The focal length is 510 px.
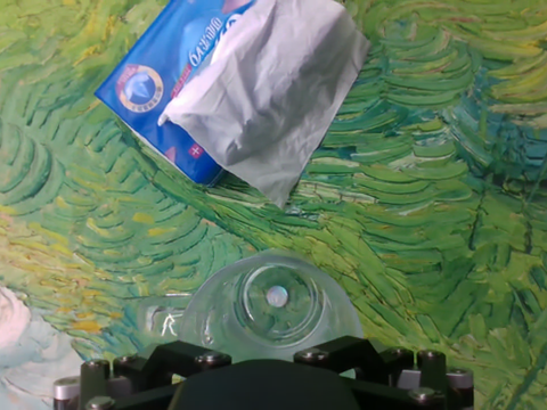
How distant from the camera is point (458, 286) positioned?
0.372 m

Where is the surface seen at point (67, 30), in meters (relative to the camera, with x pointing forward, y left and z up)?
(0.386, 0.154, 0.131)

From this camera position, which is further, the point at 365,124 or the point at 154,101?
the point at 365,124

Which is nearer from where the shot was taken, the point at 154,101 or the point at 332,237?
the point at 154,101

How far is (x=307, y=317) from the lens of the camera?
37.6 centimetres

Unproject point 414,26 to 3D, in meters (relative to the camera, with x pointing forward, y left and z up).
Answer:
(0.372, -0.102, 0.129)

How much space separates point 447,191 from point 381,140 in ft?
0.197

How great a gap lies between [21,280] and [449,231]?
31.9cm

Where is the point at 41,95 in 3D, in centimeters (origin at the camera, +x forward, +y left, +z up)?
(38.7, 17.4, 8.3)

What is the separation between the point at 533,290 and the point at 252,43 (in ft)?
0.855

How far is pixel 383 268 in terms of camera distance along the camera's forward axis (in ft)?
1.228

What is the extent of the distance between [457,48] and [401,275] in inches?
6.61

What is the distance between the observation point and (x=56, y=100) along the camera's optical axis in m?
0.386

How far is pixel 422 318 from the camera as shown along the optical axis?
37.3 centimetres

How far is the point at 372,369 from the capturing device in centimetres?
15.6

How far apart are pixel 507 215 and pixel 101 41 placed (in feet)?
1.059

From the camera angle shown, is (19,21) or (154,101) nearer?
(154,101)

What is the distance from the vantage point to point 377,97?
374mm

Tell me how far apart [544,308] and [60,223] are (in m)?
0.357

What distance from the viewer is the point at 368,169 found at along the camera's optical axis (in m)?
0.374

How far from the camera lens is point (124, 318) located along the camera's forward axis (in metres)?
0.384
